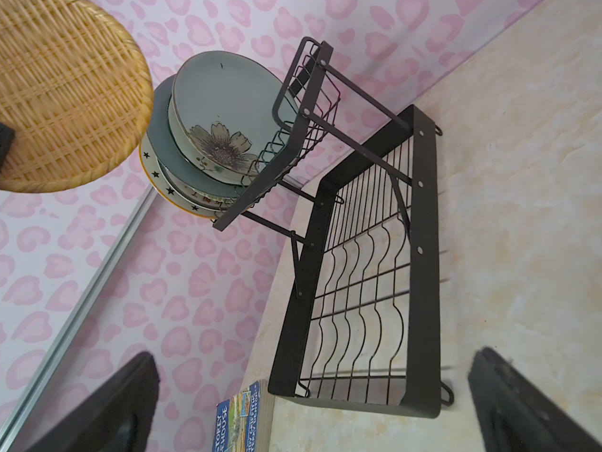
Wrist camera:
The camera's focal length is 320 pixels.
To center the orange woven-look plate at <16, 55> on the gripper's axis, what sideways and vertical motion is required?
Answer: To line the gripper up with the orange woven-look plate at <16, 55> in its own frame, it should move 256 mm to the left and 58 mm up.
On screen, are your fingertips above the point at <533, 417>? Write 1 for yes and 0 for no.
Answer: 1.
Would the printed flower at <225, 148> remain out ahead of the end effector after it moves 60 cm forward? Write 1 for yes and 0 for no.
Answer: 0
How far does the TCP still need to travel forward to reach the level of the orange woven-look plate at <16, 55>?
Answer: 242 mm along the approach axis.
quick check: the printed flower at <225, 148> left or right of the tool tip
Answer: Left!
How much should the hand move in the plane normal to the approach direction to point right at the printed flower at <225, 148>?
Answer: To line the gripper up with the printed flower at <225, 148> in its own frame, it should move 112 mm to the left and 66 mm down.
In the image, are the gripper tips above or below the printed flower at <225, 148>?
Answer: The gripper tips appear below the printed flower at <225, 148> in the image.
